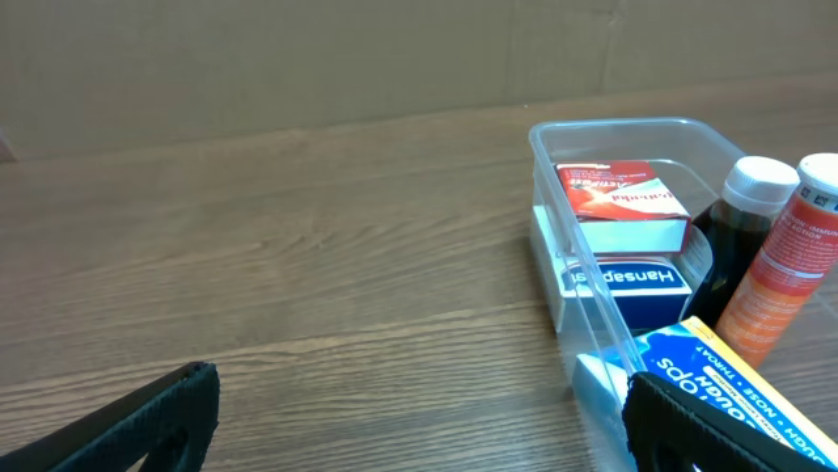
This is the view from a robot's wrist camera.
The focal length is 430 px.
1. Could you tell me how far to the left or right the container @ (x=690, y=156) is from the fingers? A rough figure will do.
right by 20 centimetres
2. If I want the fingers aimed exactly at the white cap @ (x=764, y=181), how do I shift them without going forward? A rough figure will do.
right by 18 centimetres; up by 0 centimetres
3. Is the orange tube leftward or rightward of the gripper?
right
4. How far must the end effector move forward until its tips are level with the white cap @ (x=764, y=181)? A rough figure will do.
about 14 centimetres
5. Along the approach direction, how far is the orange tube past the fingertips? A rough figure will do.
about 11 centimetres
